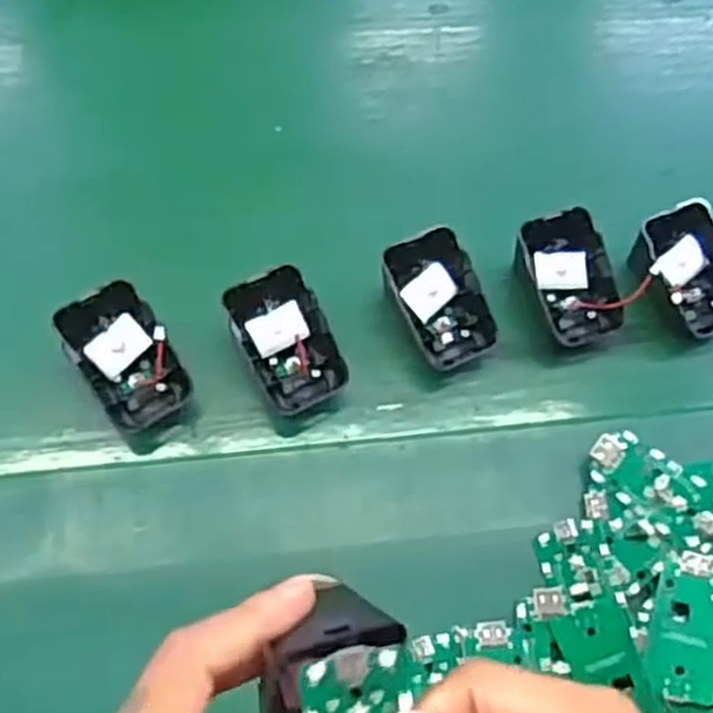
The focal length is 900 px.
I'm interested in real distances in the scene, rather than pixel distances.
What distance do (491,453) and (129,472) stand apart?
17.7cm

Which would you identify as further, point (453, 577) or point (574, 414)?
point (574, 414)

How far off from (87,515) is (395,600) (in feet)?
0.49

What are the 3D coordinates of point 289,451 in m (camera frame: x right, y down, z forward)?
(-0.033, 0.047, 0.442)

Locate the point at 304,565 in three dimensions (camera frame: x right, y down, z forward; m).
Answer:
(-0.024, 0.096, 0.417)

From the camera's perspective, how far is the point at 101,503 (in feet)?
1.39

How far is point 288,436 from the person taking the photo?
460 millimetres

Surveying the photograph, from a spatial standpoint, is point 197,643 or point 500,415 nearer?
point 197,643

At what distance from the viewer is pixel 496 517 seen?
0.43m

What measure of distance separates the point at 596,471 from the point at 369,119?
0.38 meters

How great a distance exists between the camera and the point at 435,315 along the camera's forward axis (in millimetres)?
471

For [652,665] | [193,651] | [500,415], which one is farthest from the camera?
[500,415]

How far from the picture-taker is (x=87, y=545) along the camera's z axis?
1.356 ft

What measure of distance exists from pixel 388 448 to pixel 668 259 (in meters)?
0.19

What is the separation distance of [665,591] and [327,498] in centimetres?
16.2

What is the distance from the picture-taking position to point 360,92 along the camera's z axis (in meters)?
0.70

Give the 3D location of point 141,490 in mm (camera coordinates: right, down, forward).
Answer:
(-101, 63, 426)

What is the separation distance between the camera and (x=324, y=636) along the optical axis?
0.27 metres

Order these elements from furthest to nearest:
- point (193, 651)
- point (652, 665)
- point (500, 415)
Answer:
point (500, 415) → point (652, 665) → point (193, 651)

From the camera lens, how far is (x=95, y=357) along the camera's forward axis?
44.1 cm

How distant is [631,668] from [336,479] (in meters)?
0.16

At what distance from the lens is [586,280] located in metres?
0.48

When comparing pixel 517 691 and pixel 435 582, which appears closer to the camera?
pixel 517 691
